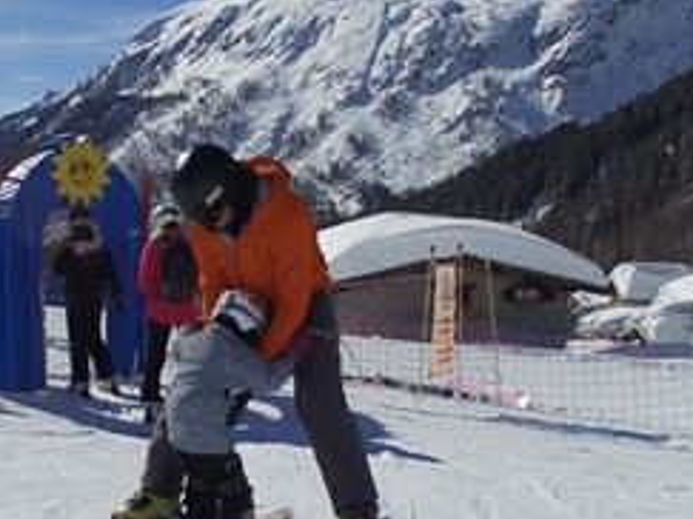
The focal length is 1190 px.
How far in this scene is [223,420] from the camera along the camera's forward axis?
479 cm

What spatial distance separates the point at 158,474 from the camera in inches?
204

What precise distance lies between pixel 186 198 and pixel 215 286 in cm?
45

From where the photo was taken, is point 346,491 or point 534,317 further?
point 534,317

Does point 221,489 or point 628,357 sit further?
point 628,357

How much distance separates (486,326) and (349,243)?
4819 millimetres

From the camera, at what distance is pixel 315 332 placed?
4.73m

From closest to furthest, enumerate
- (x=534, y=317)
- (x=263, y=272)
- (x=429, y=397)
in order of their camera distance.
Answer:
(x=263, y=272) → (x=429, y=397) → (x=534, y=317)

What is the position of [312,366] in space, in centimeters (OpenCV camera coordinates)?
(-14, 42, 473)

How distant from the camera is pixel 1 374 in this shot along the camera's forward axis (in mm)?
11184

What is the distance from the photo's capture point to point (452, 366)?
59.2 ft

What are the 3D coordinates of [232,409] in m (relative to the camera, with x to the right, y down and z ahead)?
(-0.46, 0.61, 4.83)

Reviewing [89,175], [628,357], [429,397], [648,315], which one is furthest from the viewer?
[648,315]

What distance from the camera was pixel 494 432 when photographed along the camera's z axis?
11.4 metres

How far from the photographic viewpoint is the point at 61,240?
11.6m

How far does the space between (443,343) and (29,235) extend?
811cm

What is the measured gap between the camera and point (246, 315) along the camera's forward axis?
14.9 ft

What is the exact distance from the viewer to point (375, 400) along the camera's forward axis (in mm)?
14325

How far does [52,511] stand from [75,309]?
17.8 ft

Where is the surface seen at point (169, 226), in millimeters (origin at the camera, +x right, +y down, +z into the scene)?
(-1223, -230, 8176)

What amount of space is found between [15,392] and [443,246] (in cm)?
2705

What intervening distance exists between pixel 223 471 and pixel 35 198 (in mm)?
6908

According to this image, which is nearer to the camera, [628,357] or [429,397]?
[429,397]
